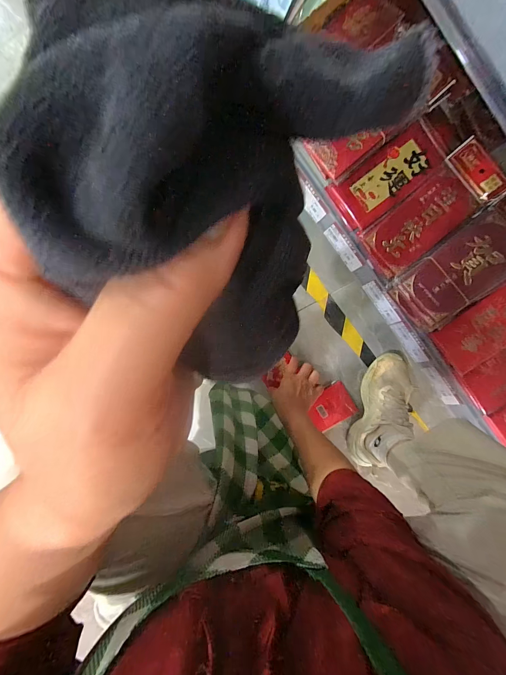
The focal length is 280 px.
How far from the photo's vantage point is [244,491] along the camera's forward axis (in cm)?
39.6

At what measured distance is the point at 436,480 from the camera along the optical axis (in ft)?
1.295

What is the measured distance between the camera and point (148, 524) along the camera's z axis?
0.289m

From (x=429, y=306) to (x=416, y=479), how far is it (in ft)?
0.885

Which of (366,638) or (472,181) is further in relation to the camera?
(472,181)

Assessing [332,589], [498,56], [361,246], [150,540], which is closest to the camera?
[498,56]

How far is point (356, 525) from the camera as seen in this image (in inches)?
11.83

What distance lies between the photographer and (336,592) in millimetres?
211

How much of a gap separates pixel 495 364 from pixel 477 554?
0.333 metres

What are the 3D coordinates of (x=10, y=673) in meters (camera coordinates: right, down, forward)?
(-0.135, 0.187, 0.158)

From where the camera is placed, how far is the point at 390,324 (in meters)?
0.554

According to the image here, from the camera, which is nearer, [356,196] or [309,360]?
[356,196]

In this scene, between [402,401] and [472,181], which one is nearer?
[472,181]

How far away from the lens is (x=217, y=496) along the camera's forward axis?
0.345 m

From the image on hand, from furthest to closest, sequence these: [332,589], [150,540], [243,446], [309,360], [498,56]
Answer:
1. [309,360]
2. [243,446]
3. [150,540]
4. [332,589]
5. [498,56]

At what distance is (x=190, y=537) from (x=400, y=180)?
1.924 feet

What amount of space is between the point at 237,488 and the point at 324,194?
490mm

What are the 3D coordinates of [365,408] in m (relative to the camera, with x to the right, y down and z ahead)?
(0.261, 0.164, 0.660)

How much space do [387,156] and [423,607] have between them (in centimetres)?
56.4

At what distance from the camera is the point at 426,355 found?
533 millimetres

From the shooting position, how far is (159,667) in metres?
0.162

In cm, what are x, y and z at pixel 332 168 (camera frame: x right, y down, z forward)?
(12.7, -27.0, 45.4)

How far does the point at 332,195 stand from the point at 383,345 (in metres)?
0.353
